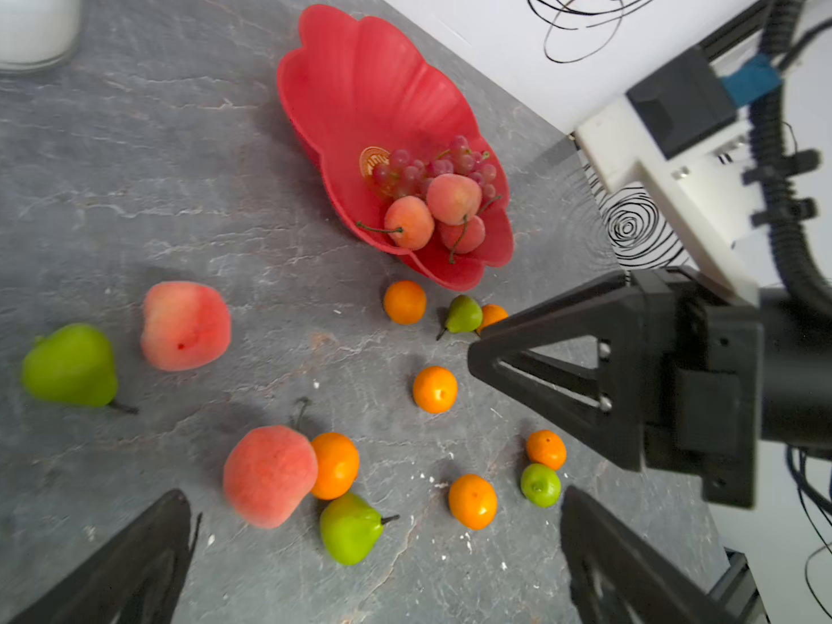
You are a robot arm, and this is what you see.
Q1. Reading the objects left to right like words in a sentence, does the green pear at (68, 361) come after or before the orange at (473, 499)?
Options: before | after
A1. before

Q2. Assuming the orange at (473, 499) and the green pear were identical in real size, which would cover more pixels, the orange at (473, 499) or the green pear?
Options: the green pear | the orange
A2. the green pear

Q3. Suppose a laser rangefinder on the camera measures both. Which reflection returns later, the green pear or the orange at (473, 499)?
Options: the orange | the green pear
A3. the orange

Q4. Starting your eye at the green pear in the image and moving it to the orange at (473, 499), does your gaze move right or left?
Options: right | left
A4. right

